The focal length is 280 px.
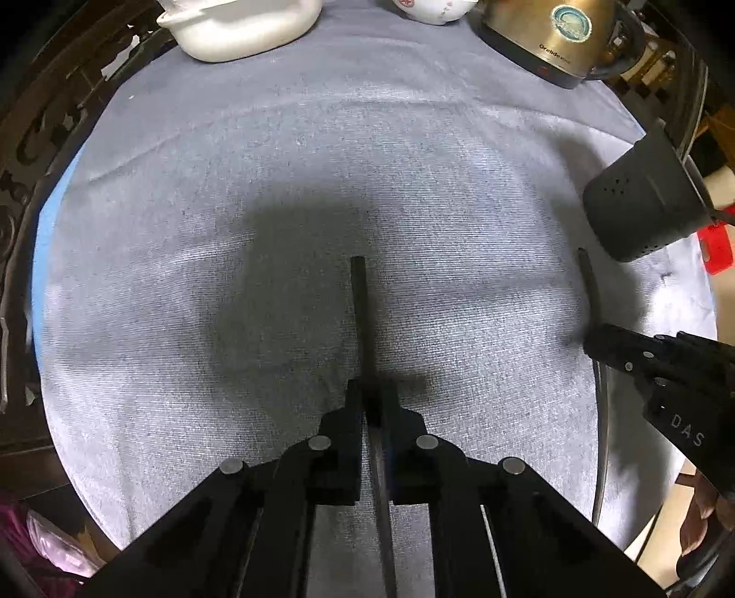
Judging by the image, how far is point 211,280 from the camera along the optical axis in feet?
0.422

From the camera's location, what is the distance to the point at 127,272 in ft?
0.411

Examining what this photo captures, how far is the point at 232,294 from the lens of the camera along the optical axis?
0.421 ft

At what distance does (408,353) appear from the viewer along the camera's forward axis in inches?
5.08

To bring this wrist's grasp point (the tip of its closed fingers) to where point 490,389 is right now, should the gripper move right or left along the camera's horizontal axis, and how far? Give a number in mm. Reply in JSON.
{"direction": "right", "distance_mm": 63}

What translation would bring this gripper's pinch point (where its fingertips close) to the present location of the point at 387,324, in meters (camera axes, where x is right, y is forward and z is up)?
(0.010, 0.000, 0.031)

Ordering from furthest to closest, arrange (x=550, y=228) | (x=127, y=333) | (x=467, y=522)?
(x=550, y=228)
(x=127, y=333)
(x=467, y=522)

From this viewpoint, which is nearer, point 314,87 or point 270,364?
point 270,364

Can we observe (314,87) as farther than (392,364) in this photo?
Yes

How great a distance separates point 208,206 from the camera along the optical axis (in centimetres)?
13.5

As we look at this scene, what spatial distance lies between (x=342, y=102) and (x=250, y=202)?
99 millimetres

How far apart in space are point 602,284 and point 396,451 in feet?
0.581

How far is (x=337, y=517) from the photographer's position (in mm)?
114

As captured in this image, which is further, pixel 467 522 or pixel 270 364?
pixel 270 364

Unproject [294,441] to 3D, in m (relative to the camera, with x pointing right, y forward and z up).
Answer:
(-0.033, 0.119, -0.058)

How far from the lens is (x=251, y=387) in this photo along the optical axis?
122 millimetres

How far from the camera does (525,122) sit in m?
0.165

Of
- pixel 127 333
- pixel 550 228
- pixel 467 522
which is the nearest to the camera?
pixel 467 522

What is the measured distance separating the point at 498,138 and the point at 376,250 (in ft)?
0.435

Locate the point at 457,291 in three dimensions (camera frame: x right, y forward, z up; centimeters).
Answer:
(4.6, 13.5, 1.2)

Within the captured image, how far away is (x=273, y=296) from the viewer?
0.425 feet

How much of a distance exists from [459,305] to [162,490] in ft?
0.640

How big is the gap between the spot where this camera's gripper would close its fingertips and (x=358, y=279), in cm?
5.2

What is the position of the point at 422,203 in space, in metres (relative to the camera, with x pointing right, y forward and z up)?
(0.031, 0.143, 0.061)

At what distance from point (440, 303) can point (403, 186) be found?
6.8 cm

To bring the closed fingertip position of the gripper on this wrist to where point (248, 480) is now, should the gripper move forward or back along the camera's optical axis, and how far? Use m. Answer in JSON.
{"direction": "back", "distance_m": 0.065}

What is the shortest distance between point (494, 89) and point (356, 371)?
0.259 m
